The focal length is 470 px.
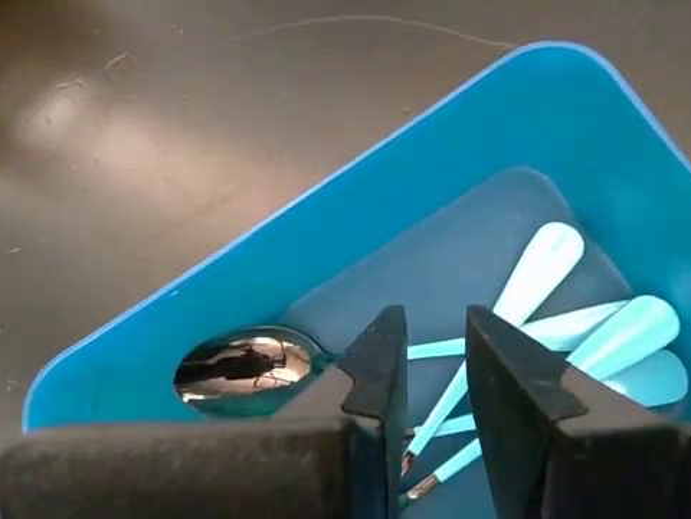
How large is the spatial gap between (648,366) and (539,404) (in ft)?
0.43

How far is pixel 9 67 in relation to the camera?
26.3cm

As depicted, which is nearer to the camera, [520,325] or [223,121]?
[520,325]

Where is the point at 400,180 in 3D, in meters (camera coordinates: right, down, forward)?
(0.019, -0.027, 0.158)

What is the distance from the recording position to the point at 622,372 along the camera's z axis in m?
0.16

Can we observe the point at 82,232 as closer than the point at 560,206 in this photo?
No

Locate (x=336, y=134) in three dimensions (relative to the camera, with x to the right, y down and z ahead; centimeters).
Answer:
(-0.4, -5.6, 21.1)

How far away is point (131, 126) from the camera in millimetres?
239

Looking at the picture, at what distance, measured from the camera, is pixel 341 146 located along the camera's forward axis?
0.688ft

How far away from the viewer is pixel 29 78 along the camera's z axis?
25.9 centimetres

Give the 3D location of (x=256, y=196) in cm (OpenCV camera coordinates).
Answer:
(-3.9, -2.8, 21.7)

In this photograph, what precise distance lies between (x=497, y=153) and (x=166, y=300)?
12.8 centimetres

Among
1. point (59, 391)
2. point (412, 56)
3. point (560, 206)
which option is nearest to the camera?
point (59, 391)

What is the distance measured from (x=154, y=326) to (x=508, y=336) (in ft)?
0.38

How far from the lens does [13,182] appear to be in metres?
0.25

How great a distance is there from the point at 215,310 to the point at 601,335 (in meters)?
0.14

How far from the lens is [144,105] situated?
239 mm

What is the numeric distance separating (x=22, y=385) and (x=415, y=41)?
0.787ft

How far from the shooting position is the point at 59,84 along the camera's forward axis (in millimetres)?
254

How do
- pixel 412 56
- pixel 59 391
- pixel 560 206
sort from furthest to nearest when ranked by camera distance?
1. pixel 412 56
2. pixel 560 206
3. pixel 59 391

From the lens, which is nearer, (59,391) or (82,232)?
(59,391)

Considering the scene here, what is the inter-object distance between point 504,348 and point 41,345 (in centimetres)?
22.8

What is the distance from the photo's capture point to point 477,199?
190mm
